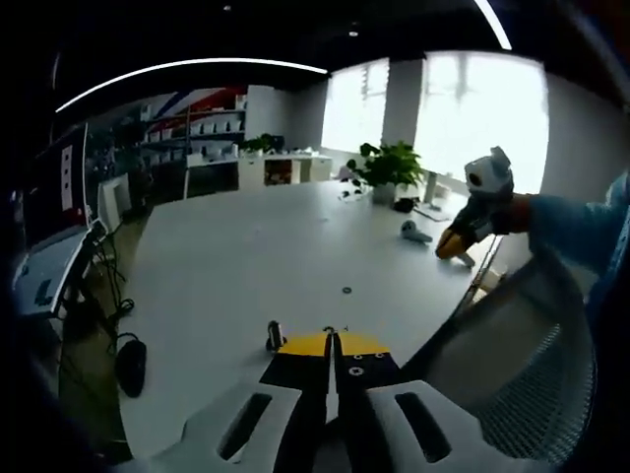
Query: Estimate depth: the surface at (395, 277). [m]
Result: Its depth is about 0.519 m.
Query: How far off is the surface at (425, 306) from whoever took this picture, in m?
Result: Maybe 0.422 m.
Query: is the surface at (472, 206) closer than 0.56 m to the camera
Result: yes
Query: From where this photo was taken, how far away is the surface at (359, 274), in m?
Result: Roughly 0.521 m from the viewpoint.
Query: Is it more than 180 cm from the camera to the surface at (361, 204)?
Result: no
